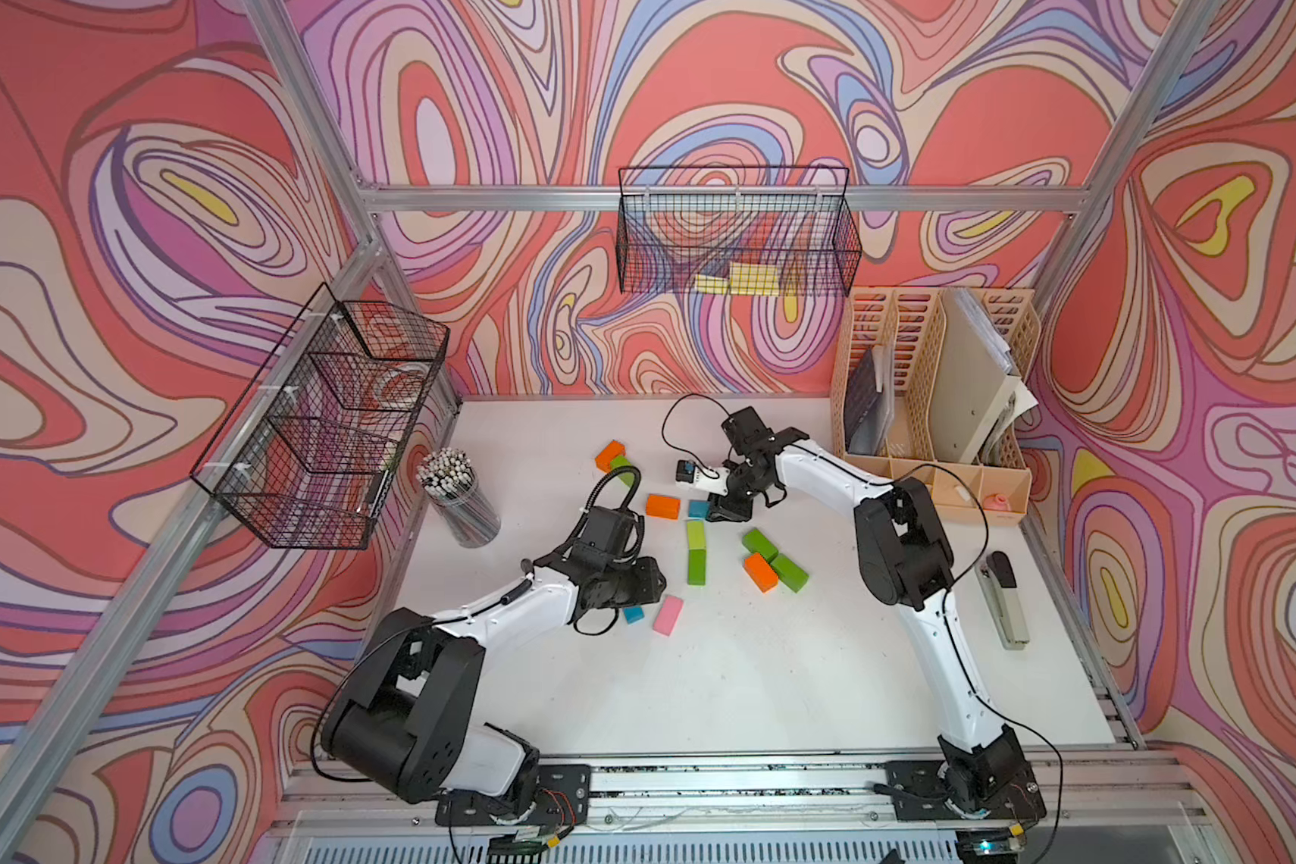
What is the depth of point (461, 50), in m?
0.778
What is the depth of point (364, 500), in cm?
74.5
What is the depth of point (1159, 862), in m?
0.721
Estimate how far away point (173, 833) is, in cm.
59.2
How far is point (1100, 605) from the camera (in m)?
0.924
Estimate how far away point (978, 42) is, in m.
0.777
